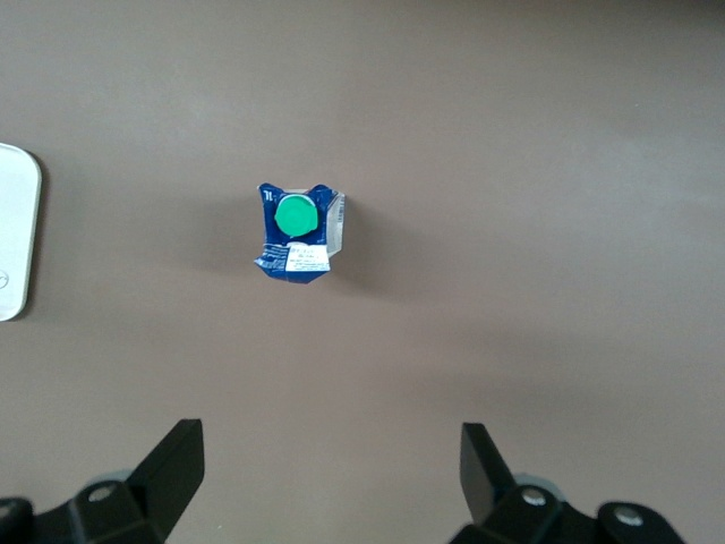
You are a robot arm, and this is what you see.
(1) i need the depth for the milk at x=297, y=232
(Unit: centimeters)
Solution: 35.4
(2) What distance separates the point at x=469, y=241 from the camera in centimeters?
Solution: 55.4
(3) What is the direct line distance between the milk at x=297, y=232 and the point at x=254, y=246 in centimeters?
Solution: 21.7
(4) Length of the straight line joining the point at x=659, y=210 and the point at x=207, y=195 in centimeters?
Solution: 56.9
